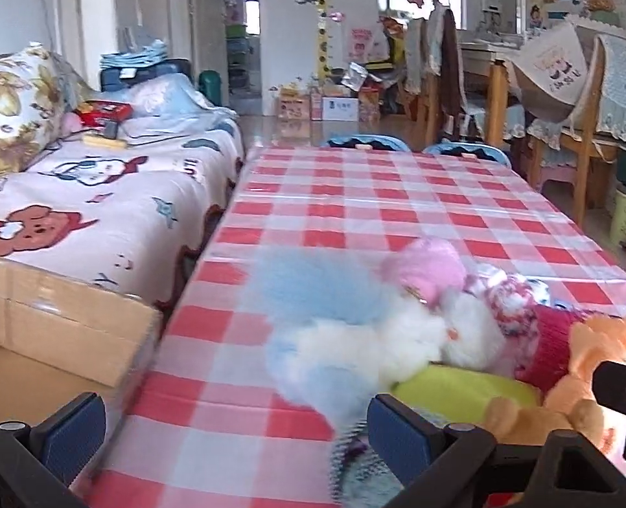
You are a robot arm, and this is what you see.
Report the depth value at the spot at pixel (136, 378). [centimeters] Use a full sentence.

The spot at pixel (136, 378) is at a depth of 30.7 cm.

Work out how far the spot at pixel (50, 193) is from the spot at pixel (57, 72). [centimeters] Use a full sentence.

The actual distance between the spot at pixel (50, 193) and the spot at pixel (57, 72) is close to 71.8 cm.

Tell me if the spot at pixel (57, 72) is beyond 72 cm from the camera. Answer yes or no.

Yes

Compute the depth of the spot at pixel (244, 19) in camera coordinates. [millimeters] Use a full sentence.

Relative to the camera, the spot at pixel (244, 19) sits at a depth of 4718 mm.

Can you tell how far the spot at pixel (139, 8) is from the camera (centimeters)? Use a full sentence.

Seen from the camera, the spot at pixel (139, 8) lies at a depth of 290.7 cm.

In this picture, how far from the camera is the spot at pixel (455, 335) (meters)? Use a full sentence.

From the lens, the spot at pixel (455, 335) is about 0.317 m away.

